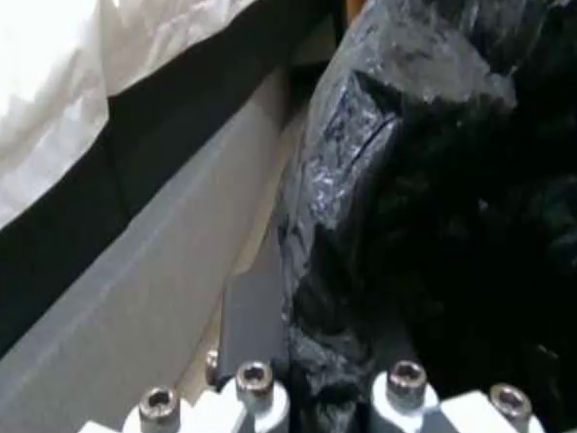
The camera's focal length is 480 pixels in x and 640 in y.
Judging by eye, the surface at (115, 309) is 0.524 m from the camera.
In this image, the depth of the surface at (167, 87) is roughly 0.633 m.
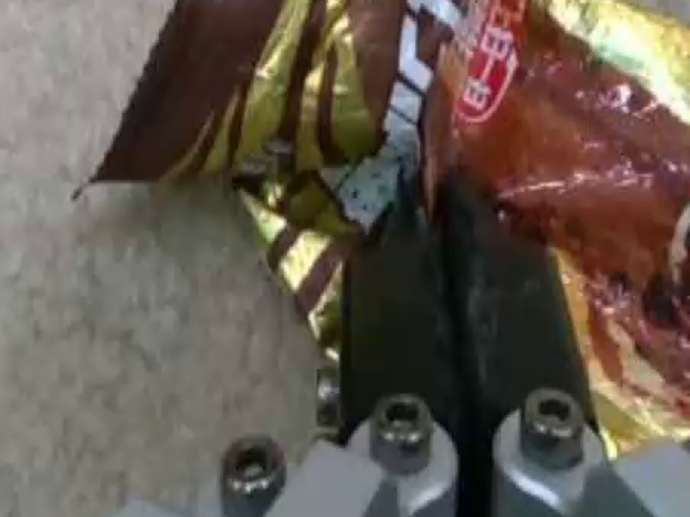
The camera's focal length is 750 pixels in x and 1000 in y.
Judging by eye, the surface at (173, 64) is 0.115 m from the camera.
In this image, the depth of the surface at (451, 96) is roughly 0.126 m.
